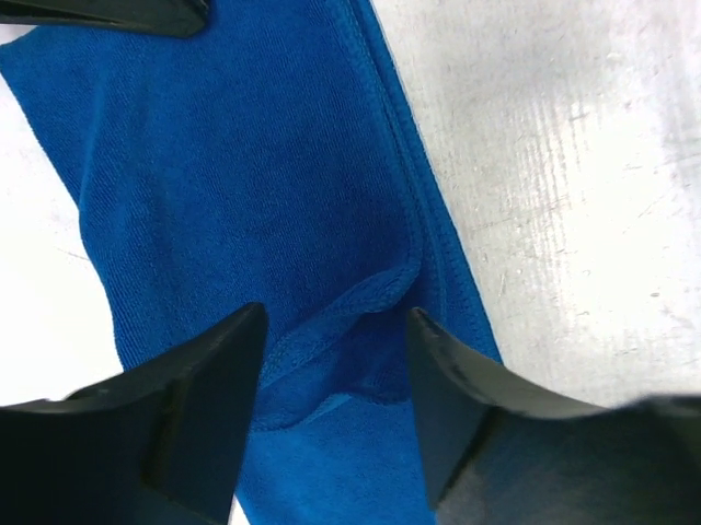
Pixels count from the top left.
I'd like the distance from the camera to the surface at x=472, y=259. 180 mm or so.
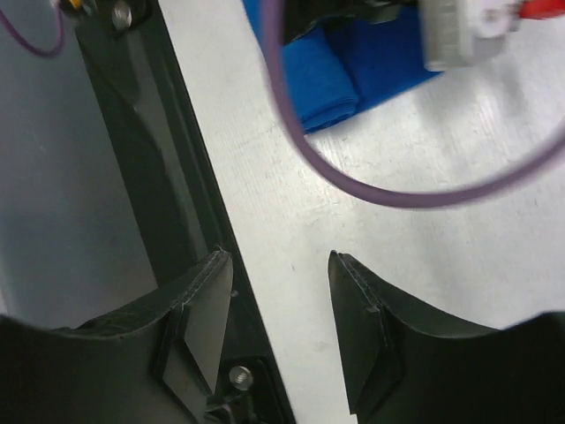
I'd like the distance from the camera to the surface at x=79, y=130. 477 mm or so.
